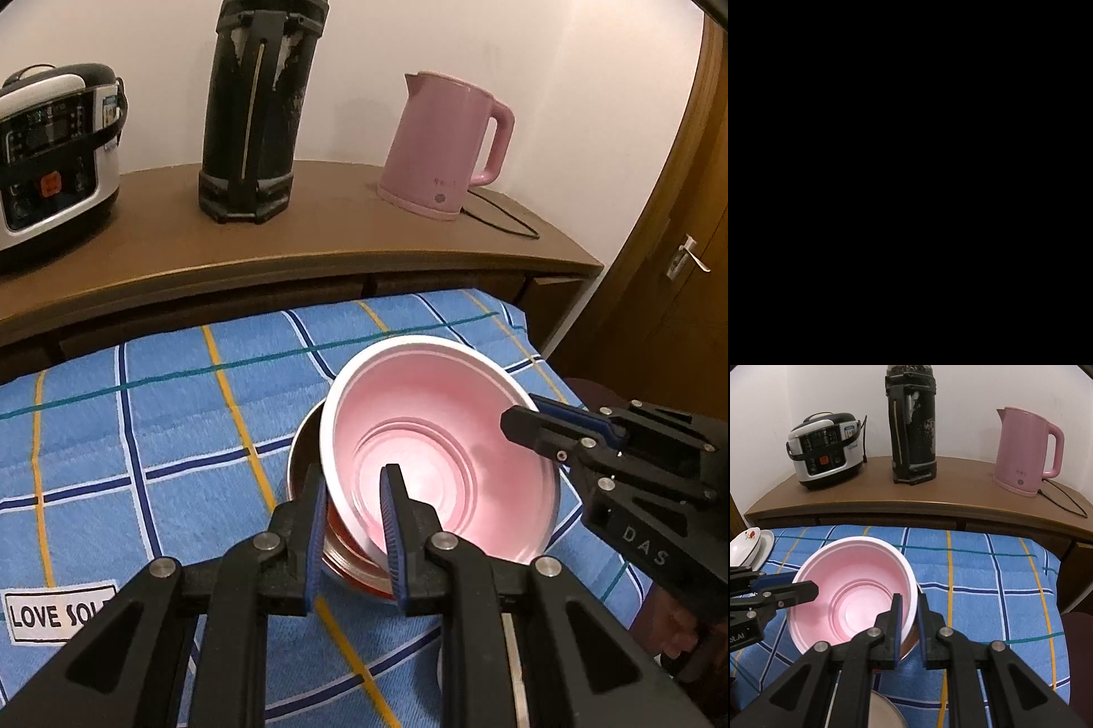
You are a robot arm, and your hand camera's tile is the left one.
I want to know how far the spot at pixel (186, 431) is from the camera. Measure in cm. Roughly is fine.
20 centimetres
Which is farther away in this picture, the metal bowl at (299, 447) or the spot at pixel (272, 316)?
the spot at pixel (272, 316)
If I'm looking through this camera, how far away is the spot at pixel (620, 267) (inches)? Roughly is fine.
25 inches
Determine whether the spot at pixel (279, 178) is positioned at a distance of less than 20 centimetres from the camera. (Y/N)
N
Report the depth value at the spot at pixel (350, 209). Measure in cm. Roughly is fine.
42 centimetres
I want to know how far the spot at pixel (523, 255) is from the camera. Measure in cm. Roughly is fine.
49 centimetres
